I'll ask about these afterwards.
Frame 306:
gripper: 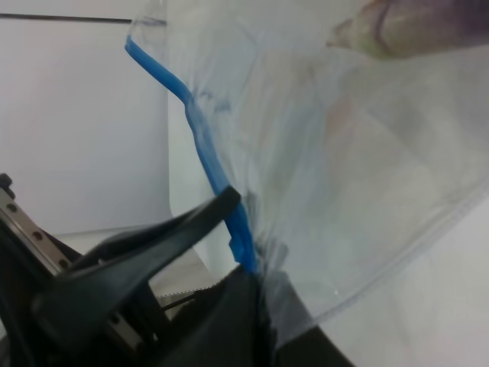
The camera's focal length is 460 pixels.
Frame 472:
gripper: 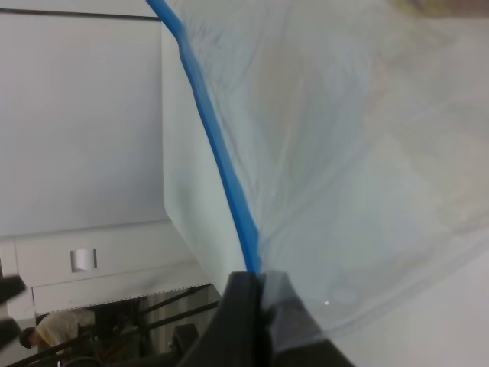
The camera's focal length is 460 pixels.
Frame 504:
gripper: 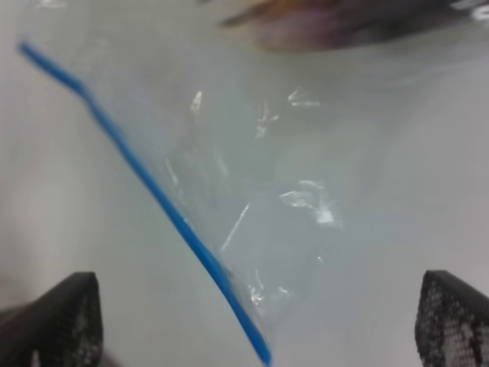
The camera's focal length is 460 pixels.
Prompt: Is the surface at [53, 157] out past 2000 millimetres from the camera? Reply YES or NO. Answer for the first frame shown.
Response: NO

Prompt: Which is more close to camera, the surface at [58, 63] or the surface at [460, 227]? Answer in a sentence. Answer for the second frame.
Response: Of the surface at [460, 227] and the surface at [58, 63], the one nearer the lens is the surface at [460, 227].

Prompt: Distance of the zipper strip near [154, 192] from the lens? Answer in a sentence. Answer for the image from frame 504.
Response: The camera's distance to the zipper strip near [154, 192] comes out to 365 millimetres.

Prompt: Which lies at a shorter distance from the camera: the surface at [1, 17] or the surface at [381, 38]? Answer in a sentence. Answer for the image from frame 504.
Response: Between the surface at [381, 38] and the surface at [1, 17], the nearer to the camera turns out to be the surface at [381, 38].

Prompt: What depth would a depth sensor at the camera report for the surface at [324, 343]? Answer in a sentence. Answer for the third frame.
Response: The distance between the lens and the surface at [324, 343] is 288 millimetres.

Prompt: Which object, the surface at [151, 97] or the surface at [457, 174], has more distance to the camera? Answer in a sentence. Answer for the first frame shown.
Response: Between the surface at [151, 97] and the surface at [457, 174], the greater distance from the camera belongs to the surface at [151, 97].

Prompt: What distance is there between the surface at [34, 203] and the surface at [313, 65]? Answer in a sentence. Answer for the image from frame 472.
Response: The distance from the surface at [34, 203] to the surface at [313, 65] is 659 millimetres.

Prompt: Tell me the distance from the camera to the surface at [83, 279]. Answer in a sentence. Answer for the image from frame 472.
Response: From the look of it, the surface at [83, 279] is 1431 millimetres from the camera.

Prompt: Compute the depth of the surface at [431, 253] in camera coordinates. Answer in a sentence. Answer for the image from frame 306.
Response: Relative to the camera, the surface at [431, 253] sits at a depth of 264 millimetres.

